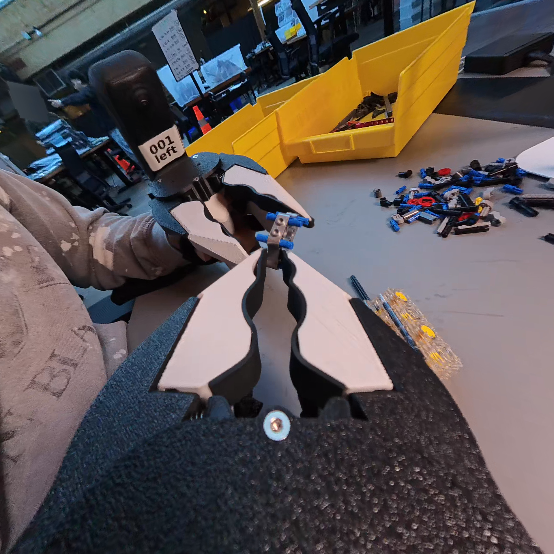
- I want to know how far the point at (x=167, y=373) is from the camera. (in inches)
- 2.6 inches
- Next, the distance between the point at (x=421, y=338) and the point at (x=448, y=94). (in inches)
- 20.0 inches
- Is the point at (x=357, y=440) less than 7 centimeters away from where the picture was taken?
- yes
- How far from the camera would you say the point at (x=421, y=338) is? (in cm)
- 15.2 centimeters
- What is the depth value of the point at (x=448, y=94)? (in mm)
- 421 millimeters
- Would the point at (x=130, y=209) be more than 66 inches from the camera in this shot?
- yes
